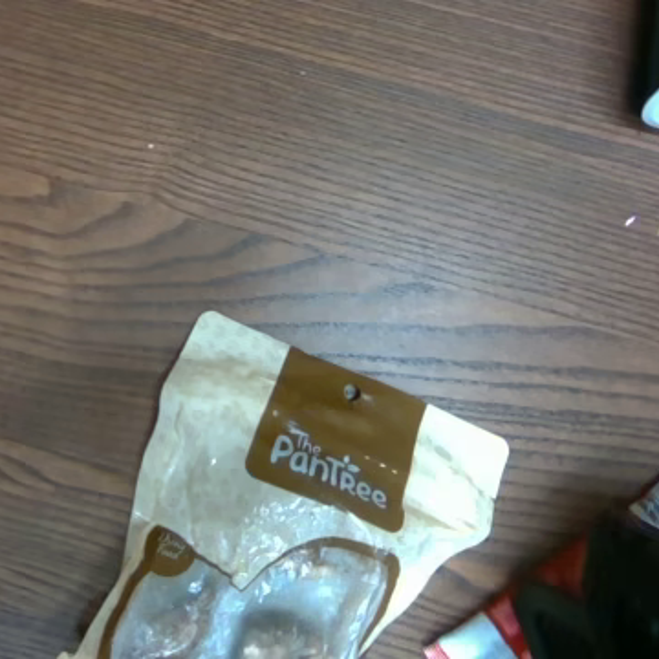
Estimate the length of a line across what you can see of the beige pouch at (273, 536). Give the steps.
Physical size ≈ 13.3 cm
Edge pixels: (138, 485), (417, 590)
Apparent size = sqrt((417 - 138)^2 + (590 - 485)^2) = 298 px
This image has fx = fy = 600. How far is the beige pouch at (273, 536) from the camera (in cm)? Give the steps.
Distance = focal length * physical size / apparent size = 600 * 13.3 / 298 = 26.8 cm
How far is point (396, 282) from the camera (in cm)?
28.6
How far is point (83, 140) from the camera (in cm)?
28.6
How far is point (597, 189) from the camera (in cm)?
29.3
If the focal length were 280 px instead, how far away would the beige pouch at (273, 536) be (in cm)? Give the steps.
Distance = focal length * physical size / apparent size = 280 * 13.3 / 298 = 12.5 cm
